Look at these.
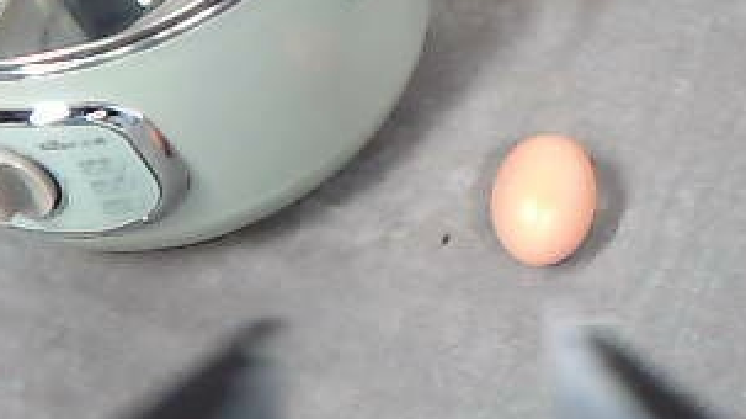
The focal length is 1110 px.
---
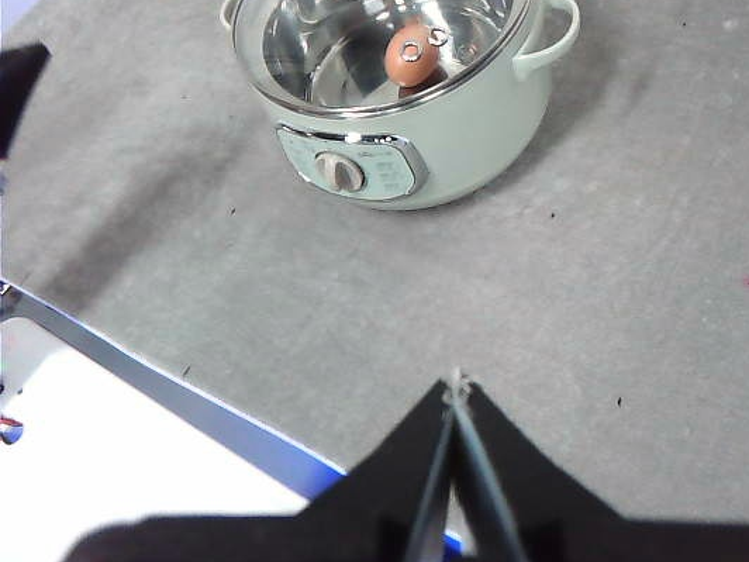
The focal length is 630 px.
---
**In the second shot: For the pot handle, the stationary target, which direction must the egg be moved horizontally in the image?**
Right.

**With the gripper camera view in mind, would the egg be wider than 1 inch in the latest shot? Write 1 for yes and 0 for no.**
1

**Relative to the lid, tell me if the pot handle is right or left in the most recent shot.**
Right.

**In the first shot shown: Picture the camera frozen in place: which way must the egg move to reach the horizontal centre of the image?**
Left.

